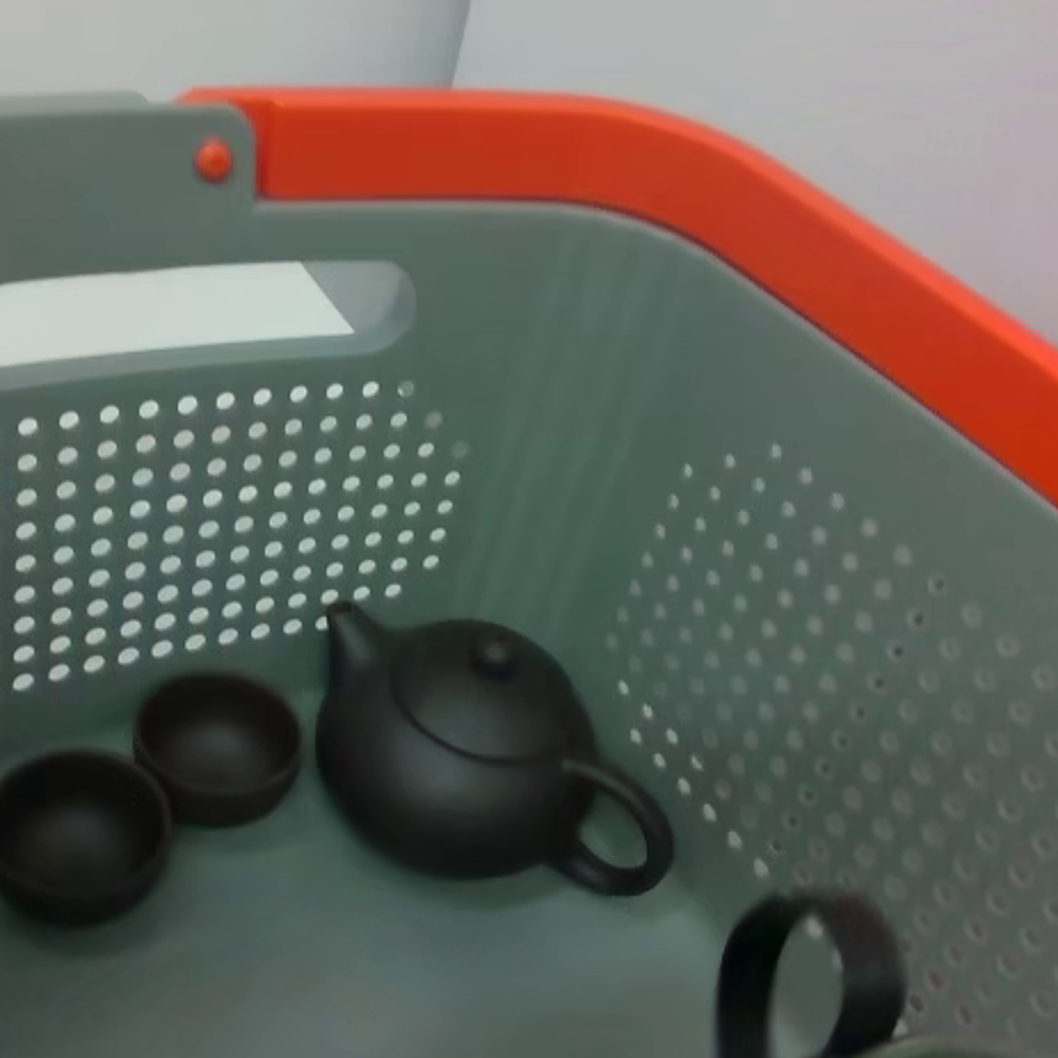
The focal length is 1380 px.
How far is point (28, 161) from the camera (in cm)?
28.4
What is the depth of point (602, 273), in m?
0.36
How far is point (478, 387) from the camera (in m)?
0.38
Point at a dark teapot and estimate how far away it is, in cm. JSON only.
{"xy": [458, 748], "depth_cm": 37.2}
